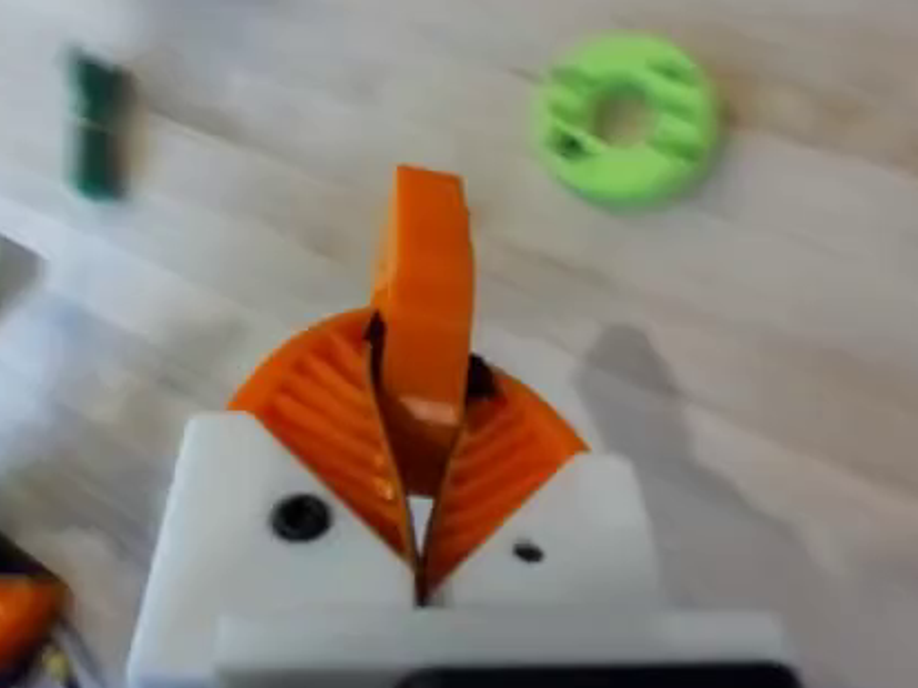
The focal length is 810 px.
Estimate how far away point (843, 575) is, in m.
0.344
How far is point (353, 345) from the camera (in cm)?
17.9
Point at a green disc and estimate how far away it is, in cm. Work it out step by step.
Position in the image: (626, 67)
Endpoints: (535, 119), (719, 119)
Size in the image = 719 - 535 = 184 px
True size ≈ 9.1 cm
Distance from the camera = focal length · true size / size in the image = 810 · 9.1 / 184 = 40.1 cm
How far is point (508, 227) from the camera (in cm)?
44.0
